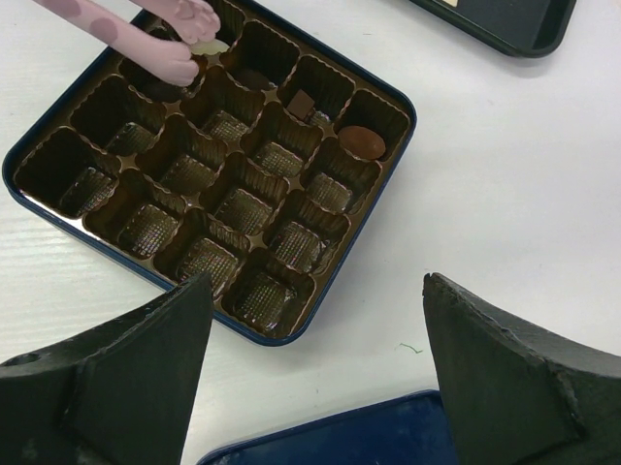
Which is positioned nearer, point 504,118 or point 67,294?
point 67,294

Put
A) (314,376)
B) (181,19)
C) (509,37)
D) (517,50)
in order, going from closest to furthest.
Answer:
(181,19), (314,376), (517,50), (509,37)

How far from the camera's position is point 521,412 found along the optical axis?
76 millimetres

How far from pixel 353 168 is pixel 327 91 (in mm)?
59

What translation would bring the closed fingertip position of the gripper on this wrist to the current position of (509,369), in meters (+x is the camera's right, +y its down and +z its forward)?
(0.037, 0.009, -0.069)

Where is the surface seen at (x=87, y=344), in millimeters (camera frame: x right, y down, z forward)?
(-45, 23, 86)

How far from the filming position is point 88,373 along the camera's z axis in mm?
70

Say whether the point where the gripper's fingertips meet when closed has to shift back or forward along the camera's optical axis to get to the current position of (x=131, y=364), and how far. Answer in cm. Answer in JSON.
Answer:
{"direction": "back", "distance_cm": 6.4}

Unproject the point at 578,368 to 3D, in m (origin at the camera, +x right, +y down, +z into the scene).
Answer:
(0.042, 0.022, 0.065)

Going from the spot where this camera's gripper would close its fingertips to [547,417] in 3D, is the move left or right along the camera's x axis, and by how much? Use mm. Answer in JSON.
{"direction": "right", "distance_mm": 36}

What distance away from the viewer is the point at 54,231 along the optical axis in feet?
0.891

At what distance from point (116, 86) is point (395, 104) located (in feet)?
0.577

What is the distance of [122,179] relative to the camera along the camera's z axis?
0.242 m

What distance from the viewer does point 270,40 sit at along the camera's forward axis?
11.09 inches

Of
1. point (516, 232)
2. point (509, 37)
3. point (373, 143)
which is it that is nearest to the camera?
point (373, 143)

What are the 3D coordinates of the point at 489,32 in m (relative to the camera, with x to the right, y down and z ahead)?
(0.153, -0.171, 0.353)

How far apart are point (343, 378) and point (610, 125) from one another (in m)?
0.337

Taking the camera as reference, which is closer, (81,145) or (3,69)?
(81,145)

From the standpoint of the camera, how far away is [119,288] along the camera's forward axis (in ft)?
0.883

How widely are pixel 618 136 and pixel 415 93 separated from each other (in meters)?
0.199

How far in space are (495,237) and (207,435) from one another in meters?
0.251

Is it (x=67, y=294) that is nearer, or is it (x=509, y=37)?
(x=67, y=294)

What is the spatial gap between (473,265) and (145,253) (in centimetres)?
23.5

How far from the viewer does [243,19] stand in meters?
0.277

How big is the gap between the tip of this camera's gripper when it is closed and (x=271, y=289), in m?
0.134

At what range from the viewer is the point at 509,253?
324 mm

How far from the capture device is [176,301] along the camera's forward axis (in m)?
0.113
